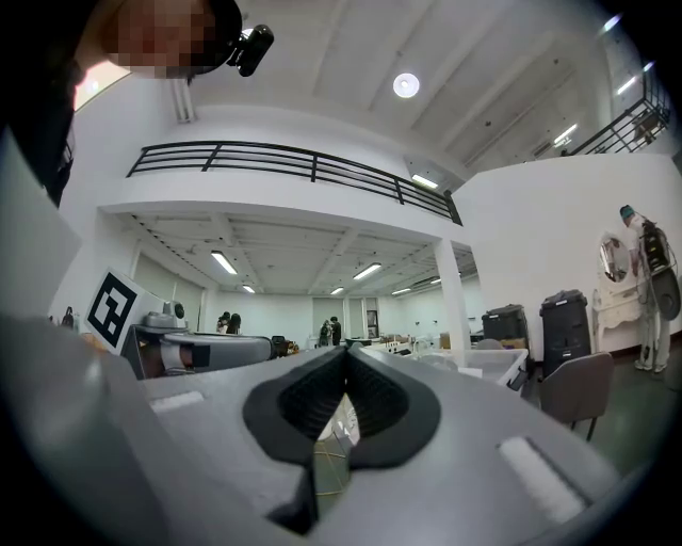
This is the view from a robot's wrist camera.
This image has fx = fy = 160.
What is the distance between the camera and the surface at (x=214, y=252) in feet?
The camera is 7.4 ft from the surface at (x=214, y=252).
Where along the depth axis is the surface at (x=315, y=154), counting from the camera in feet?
That's 7.3 ft.
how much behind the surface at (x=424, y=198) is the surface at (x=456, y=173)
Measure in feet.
By about 3.0 ft.
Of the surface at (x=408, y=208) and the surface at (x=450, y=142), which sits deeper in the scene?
The surface at (x=450, y=142), I'd say.
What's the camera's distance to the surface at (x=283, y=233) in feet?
Estimated at 8.2 ft.
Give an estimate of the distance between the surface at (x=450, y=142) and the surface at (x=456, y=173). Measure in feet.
Looks like 3.9 ft.
